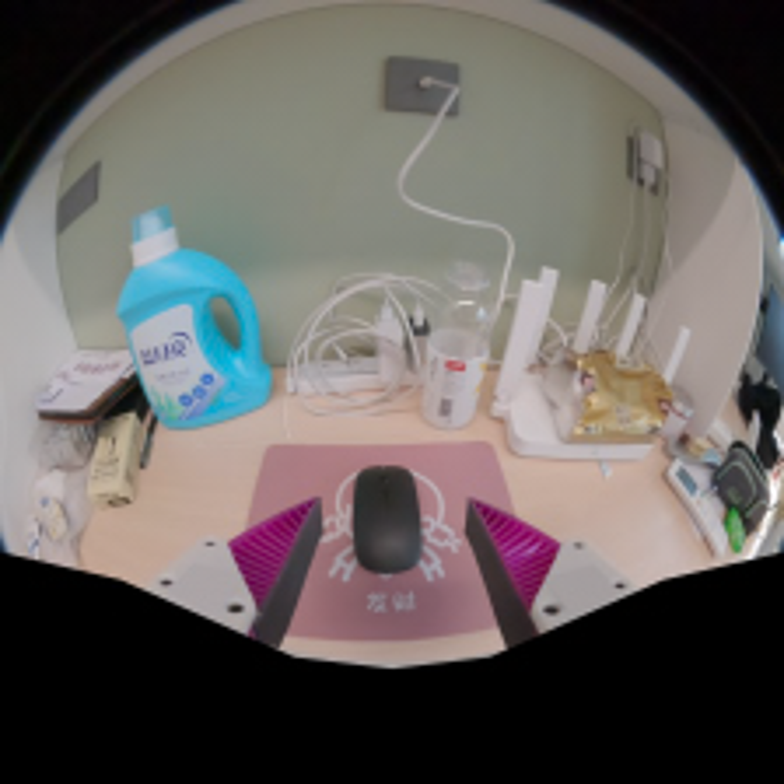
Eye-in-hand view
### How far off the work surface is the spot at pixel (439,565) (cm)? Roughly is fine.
0 centimeters

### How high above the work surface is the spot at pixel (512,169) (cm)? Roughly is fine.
30 centimeters

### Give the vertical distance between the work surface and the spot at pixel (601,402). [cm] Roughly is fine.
8 centimeters

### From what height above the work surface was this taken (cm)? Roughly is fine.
26 centimeters

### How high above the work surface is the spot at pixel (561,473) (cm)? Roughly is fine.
0 centimeters

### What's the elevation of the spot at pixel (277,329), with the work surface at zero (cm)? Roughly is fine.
7 centimeters

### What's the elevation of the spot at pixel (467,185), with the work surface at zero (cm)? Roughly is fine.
26 centimeters

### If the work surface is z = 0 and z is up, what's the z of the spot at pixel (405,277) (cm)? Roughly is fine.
14 centimeters

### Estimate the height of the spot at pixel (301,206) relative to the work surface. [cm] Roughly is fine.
23 centimeters

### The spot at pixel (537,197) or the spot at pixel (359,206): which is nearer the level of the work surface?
the spot at pixel (359,206)

